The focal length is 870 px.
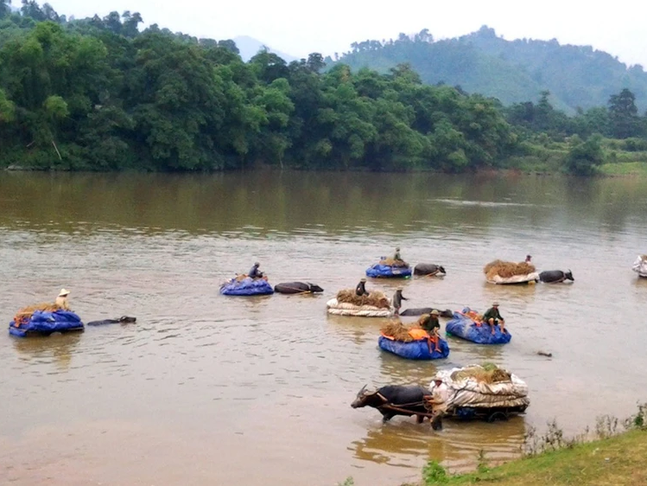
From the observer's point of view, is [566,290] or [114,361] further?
[566,290]

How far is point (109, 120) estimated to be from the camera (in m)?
69.1

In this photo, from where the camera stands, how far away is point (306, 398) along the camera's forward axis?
664 inches

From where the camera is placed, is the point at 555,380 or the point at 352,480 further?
the point at 555,380

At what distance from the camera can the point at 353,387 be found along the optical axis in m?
17.7

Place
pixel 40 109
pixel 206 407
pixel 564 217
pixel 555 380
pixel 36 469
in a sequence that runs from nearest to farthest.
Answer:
pixel 36 469 → pixel 206 407 → pixel 555 380 → pixel 564 217 → pixel 40 109

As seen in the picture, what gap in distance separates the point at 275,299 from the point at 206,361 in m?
6.90

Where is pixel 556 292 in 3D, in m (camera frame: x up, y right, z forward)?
(-1.62, 7.61, 28.98)

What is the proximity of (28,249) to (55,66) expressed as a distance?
133 ft

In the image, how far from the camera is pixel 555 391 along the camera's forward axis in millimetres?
18133

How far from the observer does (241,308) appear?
2426 centimetres

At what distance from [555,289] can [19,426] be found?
65.1ft

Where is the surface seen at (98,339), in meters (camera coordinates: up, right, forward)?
(-2.24, -5.21, 20.07)

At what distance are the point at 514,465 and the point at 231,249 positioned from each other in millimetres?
22492

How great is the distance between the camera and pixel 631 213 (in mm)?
57594

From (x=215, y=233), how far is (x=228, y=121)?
1663 inches

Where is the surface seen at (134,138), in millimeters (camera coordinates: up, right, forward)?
(8696, -15796, 72400)

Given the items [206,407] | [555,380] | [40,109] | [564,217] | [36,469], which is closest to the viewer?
[36,469]

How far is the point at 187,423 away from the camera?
1515cm

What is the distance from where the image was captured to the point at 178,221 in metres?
40.5

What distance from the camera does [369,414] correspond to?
16041 millimetres

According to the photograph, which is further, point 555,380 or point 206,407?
point 555,380

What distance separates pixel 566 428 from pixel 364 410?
3613mm
